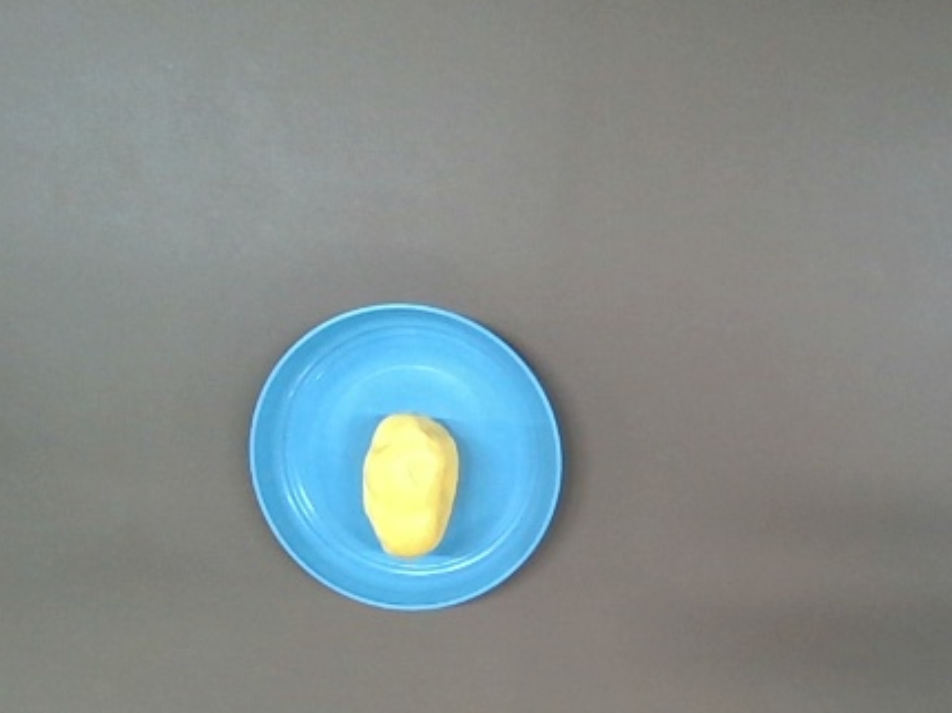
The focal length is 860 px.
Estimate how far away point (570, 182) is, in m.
0.533
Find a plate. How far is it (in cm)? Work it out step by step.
Location: (379, 362)
Edges: (251, 457), (561, 457)
Apparent span = 561 - 251 = 310 px
True span ≈ 19.9 cm
Depth = focal length × true span / apparent span = 860 × 19.9 / 310 = 55.2 cm
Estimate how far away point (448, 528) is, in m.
0.569
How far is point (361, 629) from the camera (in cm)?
58.9
